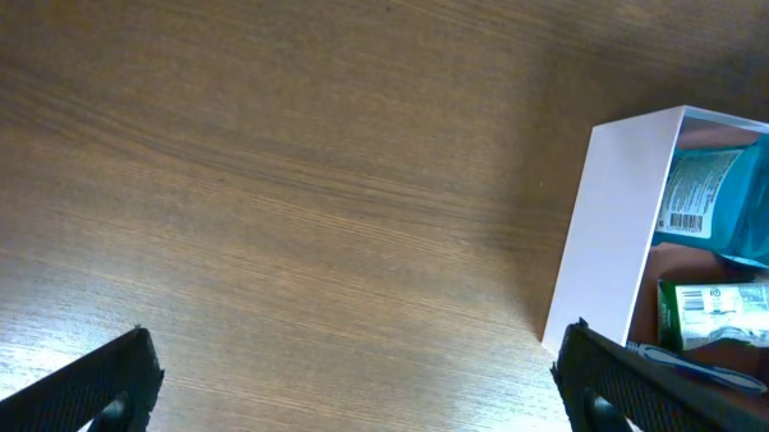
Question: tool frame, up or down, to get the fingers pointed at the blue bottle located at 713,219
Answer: Down.

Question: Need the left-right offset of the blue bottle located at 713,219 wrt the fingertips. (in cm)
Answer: Right 21.5 cm.

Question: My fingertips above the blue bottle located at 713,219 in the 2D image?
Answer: No.

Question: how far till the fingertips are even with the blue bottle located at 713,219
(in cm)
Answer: Approximately 15.0 cm.

